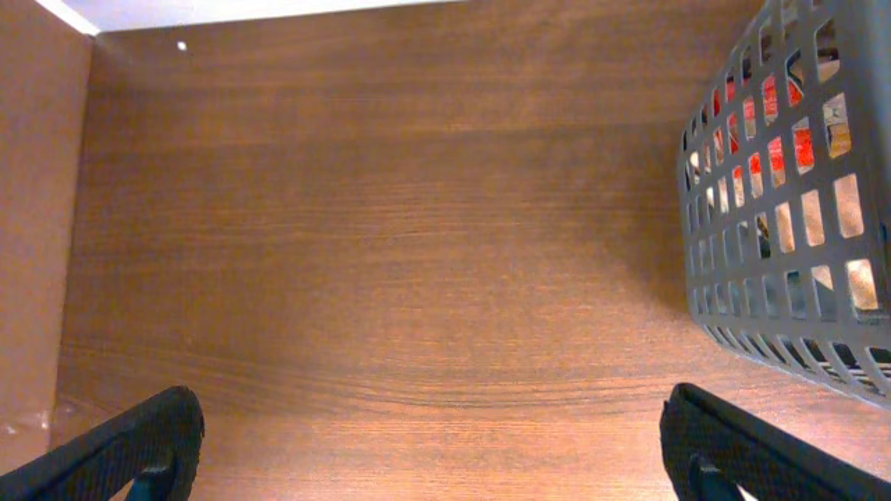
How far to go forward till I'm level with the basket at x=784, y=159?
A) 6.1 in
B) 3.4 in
A)
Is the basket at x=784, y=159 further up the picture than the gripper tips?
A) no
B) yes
B)
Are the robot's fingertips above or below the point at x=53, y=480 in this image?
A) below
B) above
B)
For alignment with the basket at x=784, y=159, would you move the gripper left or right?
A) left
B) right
B)
